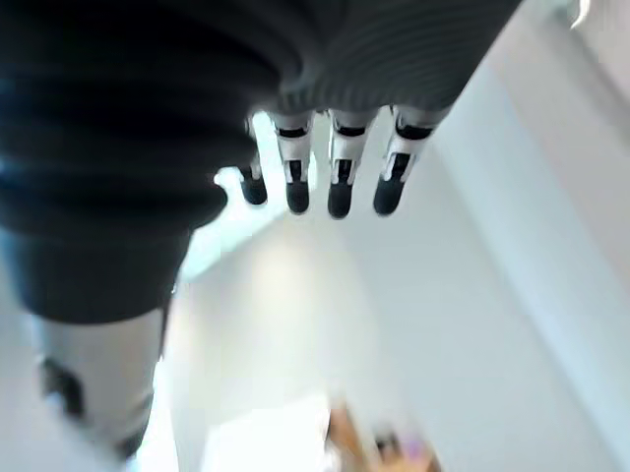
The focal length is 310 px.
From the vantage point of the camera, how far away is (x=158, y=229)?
6.4cm

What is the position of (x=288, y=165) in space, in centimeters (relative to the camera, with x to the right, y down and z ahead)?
(-0.6, -4.6, 16.7)

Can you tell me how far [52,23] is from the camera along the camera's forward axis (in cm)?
4.1

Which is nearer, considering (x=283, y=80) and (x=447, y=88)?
(x=283, y=80)

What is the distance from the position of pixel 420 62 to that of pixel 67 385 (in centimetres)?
12.3

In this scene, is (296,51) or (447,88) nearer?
(296,51)

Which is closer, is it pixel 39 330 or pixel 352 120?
pixel 39 330

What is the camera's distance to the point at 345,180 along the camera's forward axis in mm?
182

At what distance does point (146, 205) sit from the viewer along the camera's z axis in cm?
6.1

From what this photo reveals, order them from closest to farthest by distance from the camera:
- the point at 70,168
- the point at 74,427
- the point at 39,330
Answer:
the point at 70,168, the point at 39,330, the point at 74,427

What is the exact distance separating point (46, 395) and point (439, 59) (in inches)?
5.45

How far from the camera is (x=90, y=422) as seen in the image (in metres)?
0.104

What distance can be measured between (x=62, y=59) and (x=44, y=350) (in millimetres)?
70

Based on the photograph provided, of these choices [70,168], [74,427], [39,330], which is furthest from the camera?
[74,427]

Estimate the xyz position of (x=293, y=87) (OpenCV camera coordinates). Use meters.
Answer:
(-0.002, -0.039, 0.074)

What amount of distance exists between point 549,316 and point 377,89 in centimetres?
82.5

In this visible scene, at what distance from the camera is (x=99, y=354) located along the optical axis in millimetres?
81

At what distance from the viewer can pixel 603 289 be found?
56.1 centimetres

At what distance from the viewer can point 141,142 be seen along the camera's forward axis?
0.174ft

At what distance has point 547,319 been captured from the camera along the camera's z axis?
0.686 m

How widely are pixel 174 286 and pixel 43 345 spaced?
0.033m

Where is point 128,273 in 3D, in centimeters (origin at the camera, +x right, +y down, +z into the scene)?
(-3.8, 0.5, 6.9)

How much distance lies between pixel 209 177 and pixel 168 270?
3.0cm
